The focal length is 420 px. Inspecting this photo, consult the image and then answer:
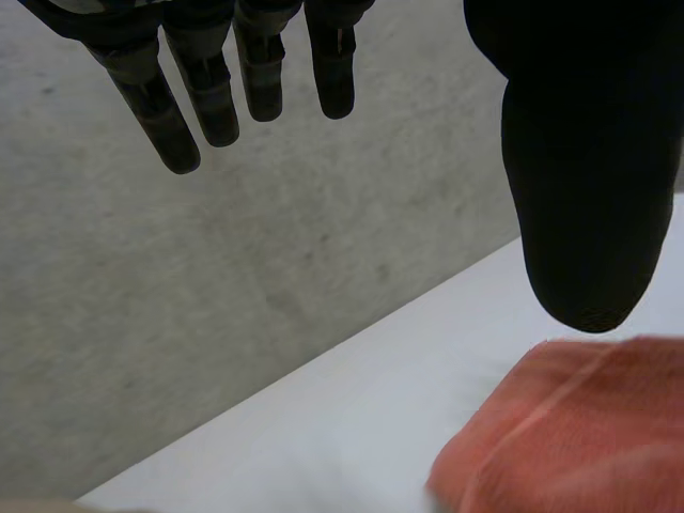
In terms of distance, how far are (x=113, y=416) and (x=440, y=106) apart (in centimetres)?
73.9

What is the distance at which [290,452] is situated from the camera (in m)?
0.42

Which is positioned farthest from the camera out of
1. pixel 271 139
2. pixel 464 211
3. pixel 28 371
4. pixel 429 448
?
pixel 464 211

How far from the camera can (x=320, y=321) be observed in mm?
678

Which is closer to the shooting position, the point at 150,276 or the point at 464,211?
the point at 150,276

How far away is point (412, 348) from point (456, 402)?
0.16 metres

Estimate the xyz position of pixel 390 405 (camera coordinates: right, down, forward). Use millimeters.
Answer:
(48, 148, 425)

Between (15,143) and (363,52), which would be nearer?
(15,143)

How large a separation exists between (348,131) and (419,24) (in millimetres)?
269

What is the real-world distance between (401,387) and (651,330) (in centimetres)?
23.8

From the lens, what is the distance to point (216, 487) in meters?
0.41

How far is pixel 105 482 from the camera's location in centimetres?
54.4

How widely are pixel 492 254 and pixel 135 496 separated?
0.69m

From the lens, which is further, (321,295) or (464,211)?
(464,211)

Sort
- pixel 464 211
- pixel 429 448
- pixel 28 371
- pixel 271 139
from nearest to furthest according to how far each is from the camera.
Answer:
1. pixel 429 448
2. pixel 28 371
3. pixel 271 139
4. pixel 464 211

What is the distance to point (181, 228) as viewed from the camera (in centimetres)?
59.5

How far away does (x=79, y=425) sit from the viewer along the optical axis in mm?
536

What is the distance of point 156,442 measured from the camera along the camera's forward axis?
572 mm

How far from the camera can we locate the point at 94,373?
54.5 centimetres

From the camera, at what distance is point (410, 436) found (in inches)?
14.27

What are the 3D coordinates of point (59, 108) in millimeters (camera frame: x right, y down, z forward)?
(-366, -196, 536)

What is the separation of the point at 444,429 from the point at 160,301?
0.42 meters

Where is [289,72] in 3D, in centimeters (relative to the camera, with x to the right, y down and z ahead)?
(-8.6, -30.1, 66.9)
